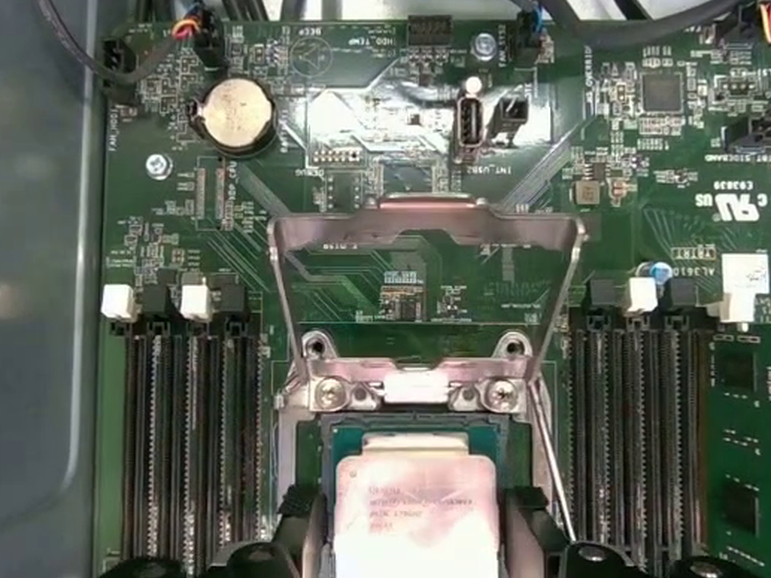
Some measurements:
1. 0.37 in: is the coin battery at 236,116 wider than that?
Yes.
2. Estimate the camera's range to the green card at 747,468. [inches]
5.6
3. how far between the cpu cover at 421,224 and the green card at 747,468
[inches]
4.0
